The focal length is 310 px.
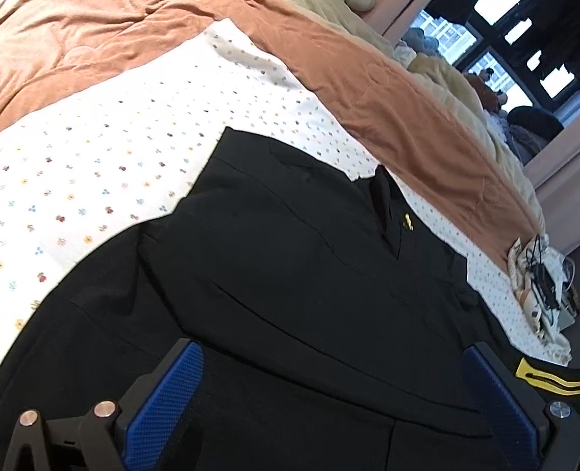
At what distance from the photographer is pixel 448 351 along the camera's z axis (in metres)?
0.319

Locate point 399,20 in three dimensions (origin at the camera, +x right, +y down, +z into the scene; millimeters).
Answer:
(431, -932, 1044)

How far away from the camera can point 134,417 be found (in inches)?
2.54

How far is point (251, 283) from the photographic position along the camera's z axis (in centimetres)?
24.3

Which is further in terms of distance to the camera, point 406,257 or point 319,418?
point 406,257

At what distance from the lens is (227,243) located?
252 millimetres

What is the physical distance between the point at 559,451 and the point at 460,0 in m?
1.898

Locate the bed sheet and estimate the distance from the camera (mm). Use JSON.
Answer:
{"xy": [77, 174], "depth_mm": 235}

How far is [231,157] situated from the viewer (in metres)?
0.343

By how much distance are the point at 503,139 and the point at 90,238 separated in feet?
6.352

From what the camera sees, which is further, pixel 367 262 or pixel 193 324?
pixel 367 262

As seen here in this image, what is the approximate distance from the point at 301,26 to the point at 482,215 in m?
0.622

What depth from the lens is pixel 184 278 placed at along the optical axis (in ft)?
0.719

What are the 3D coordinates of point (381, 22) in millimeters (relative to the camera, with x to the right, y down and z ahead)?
(355, -925, 1070)

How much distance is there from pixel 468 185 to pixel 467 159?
64mm

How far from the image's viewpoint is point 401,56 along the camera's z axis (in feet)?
3.774

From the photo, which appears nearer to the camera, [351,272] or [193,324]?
[193,324]

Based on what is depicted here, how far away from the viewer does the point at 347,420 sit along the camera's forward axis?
8.47 inches

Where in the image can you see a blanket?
(92,31)

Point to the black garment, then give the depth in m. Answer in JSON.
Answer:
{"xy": [311, 296], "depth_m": 0.272}
